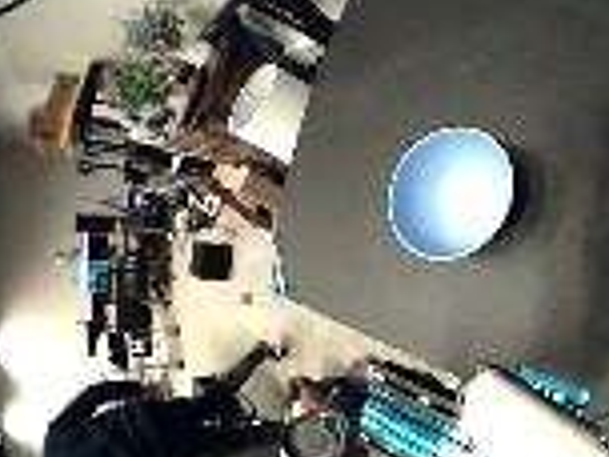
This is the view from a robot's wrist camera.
Q: distance between point [322, 214] and point [518, 146] (inches)? Roughly is fine.
Answer: approximately 15in
Of the two, point [346, 130] and the bowl, which is closest to the camera?
Answer: the bowl
What's the z-distance of point [526, 114] from the camera (inches)? Roughly is fine.
Answer: approximately 14in
